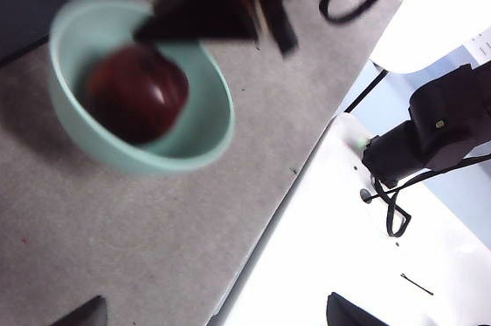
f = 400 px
Query: Based on the wrist camera, what up or down move of the end effector aligns it with the pale green bowl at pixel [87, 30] in millimeters?
Result: up 89
Query: Does the pale green bowl lie left or right of the jaws?
Result: left
Query: What is the depth gap between the gripper fingertips and the pale green bowl, along the approach direction only in millimeters? Just the number.
Result: 173
